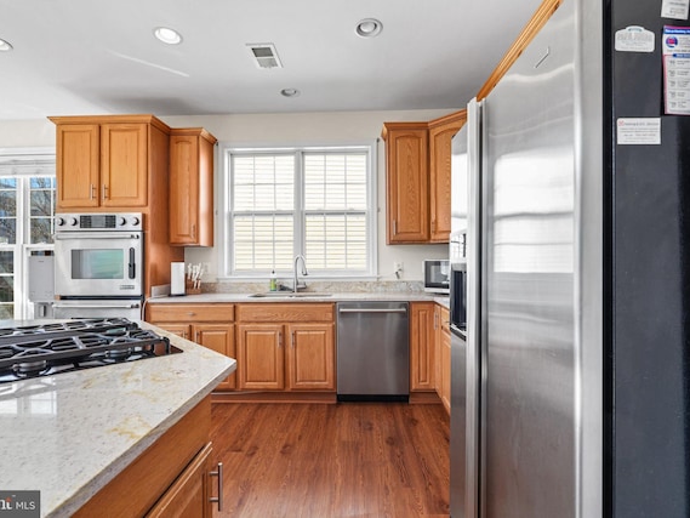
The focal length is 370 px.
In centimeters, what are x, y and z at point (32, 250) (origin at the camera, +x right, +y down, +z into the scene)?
(-322, -9, 376)

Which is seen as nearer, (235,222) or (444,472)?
(444,472)

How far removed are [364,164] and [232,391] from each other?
8.08 feet

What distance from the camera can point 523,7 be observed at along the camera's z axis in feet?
7.15

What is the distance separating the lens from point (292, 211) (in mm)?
3755

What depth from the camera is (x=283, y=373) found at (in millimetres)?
3010

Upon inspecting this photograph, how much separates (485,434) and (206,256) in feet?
10.5

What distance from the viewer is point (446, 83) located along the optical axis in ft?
10.3

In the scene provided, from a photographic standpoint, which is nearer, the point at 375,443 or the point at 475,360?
the point at 475,360

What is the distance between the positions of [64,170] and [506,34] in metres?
3.59

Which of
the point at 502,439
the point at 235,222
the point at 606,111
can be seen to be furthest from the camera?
the point at 235,222

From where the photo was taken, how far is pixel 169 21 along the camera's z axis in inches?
90.4

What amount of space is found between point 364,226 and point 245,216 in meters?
1.24

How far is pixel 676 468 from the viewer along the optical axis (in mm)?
716

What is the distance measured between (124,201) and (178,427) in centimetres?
285

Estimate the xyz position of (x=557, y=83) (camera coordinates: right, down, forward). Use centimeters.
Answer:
(47, -39, 81)

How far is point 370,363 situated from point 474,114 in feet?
7.17

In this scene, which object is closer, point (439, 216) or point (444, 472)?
point (444, 472)

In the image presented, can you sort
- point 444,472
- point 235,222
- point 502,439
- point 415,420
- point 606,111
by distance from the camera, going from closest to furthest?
1. point 606,111
2. point 502,439
3. point 444,472
4. point 415,420
5. point 235,222

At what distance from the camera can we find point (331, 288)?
3675mm

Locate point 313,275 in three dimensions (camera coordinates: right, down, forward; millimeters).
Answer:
(-320, 173, 3701)

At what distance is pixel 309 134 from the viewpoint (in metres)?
3.71

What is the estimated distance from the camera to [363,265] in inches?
147
